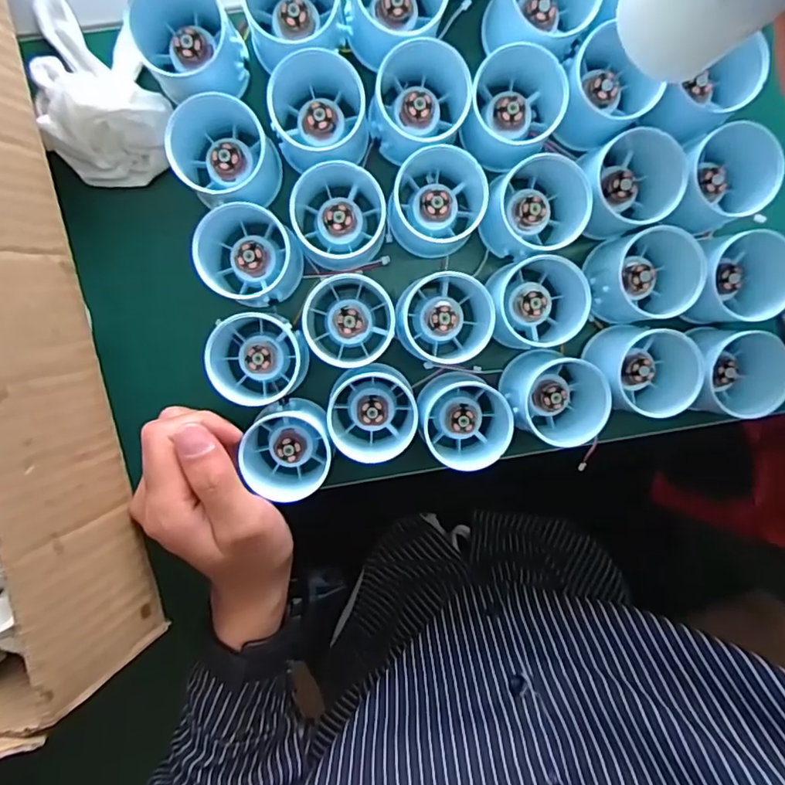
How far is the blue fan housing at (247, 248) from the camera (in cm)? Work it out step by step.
Endpoints: (191, 255), (303, 255)
Physical span: about 6.5 cm
Apparent span = 303 - 191 = 112 px
Focal length: about 560 px
Depth = focal length * physical span / apparent span = 560 * 6.5 / 112 = 32.5 cm
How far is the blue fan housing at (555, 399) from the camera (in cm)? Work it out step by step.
Endpoints: (500, 392), (611, 392)
Physical span: about 6.9 cm
Apparent span = 611 - 500 = 111 px
Depth = focal length * physical span / apparent span = 560 * 6.9 / 111 = 34.8 cm
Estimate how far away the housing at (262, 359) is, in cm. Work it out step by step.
Endpoints: (203, 359), (309, 359)
Physical span: about 6.3 cm
Apparent span = 309 - 203 = 106 px
Depth = focal length * physical span / apparent span = 560 * 6.3 / 106 = 33.3 cm
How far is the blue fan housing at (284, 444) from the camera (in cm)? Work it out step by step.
Endpoints: (289, 398), (289, 503)
Physical span: about 6.4 cm
Apparent span = 503 - 398 = 105 px
Depth = focal length * physical span / apparent span = 560 * 6.4 / 105 = 34.1 cm
